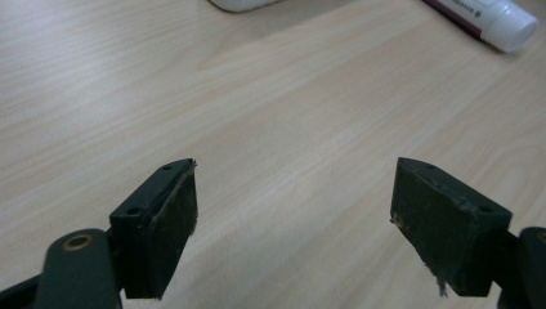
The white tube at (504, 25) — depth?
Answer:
Somewhere near 22.0 centimetres.
